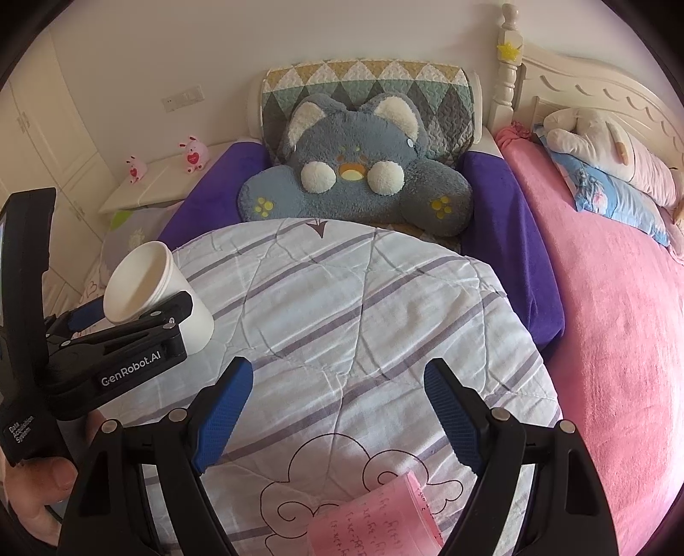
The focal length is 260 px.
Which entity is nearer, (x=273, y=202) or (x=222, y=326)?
(x=222, y=326)

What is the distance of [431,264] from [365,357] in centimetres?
11.0

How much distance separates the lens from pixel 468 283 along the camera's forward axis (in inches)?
8.76

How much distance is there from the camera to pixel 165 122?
0.919 m

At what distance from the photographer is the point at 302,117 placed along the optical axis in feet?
2.037

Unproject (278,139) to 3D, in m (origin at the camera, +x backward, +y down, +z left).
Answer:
(-0.739, -0.501, 0.190)

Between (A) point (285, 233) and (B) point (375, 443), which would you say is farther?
(A) point (285, 233)

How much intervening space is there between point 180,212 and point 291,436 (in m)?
0.646

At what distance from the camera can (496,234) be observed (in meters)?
0.444

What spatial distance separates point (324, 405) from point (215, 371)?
100 mm

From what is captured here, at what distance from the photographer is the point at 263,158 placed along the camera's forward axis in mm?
752

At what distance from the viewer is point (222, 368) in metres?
0.207

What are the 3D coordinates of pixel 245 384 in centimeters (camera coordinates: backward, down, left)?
(-10.5, 3.9, 4.0)

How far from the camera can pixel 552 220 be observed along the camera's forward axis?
1.484 ft

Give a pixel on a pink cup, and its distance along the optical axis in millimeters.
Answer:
(381, 518), 98 millimeters

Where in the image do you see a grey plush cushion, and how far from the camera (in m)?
(355, 175), 0.634 m

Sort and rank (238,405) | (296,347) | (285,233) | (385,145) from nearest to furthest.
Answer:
(238,405) < (296,347) < (285,233) < (385,145)

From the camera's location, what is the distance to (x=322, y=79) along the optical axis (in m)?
0.611

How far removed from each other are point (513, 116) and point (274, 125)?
839 millimetres
